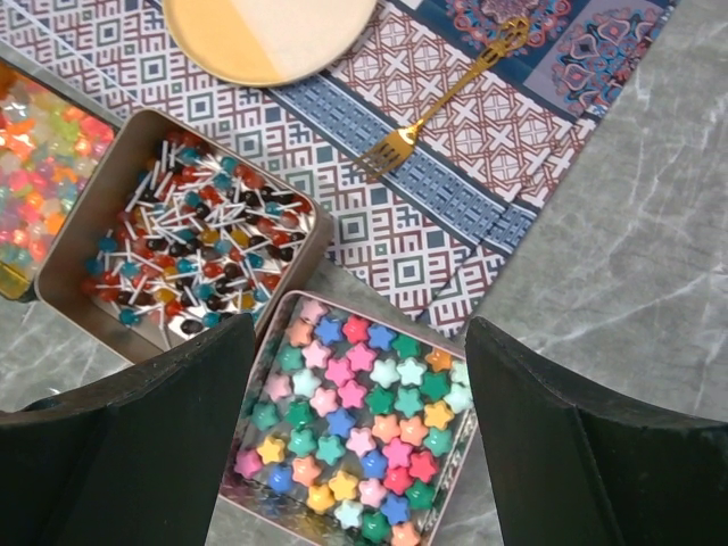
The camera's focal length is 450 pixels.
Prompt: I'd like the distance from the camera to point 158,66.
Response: Its depth is about 42.1 centimetres.

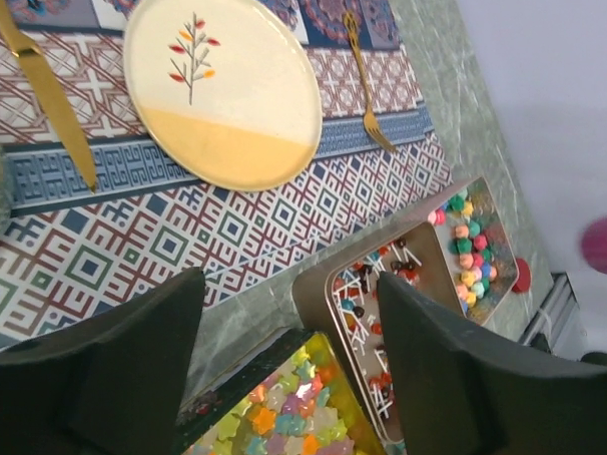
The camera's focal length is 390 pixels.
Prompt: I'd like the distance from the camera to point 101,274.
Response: Its depth is about 29.3 centimetres.

